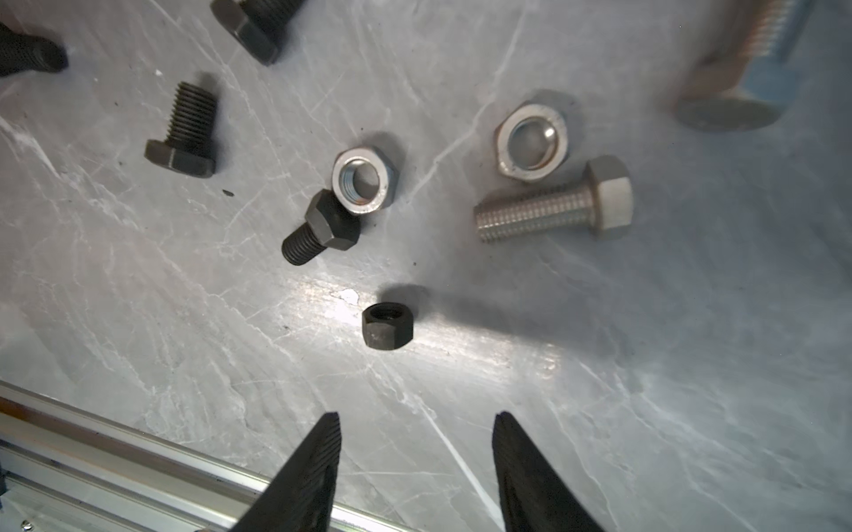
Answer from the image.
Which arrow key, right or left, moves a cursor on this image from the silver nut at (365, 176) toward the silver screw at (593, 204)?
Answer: right
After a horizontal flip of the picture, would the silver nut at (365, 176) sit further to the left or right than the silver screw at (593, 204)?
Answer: right
